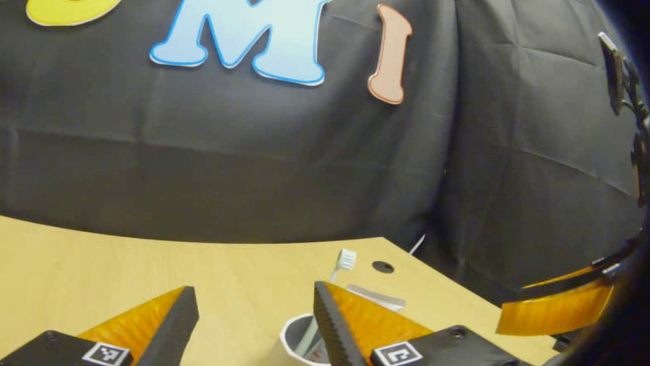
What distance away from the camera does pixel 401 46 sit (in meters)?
0.674

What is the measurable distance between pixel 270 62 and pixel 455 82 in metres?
0.619

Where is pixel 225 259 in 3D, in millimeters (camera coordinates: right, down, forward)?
(-170, 159, 432)

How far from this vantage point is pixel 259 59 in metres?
0.501

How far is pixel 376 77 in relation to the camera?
653 mm

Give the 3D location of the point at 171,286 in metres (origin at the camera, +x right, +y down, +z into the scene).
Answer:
(-0.207, 0.174, 0.306)

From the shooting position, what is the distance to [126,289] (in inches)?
10.17

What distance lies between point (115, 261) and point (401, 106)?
79.8 cm

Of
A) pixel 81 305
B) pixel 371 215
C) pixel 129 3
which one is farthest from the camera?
pixel 371 215

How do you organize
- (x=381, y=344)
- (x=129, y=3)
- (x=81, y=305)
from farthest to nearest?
(x=129, y=3) > (x=81, y=305) > (x=381, y=344)

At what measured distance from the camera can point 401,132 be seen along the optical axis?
0.745m

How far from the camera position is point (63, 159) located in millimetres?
337

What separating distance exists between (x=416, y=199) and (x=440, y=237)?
17.1 cm

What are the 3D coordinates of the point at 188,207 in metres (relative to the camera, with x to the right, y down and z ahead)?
(-0.285, 0.063, 0.504)

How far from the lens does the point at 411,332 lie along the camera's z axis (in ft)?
0.303

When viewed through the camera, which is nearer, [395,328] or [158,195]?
[395,328]

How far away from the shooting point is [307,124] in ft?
1.976

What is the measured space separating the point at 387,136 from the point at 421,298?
1.589 feet

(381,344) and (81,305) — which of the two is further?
(81,305)

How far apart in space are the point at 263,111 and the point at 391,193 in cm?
45.7

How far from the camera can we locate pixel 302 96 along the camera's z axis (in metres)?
0.579

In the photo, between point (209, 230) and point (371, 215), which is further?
point (371, 215)

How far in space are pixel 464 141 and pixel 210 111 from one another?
0.729 metres
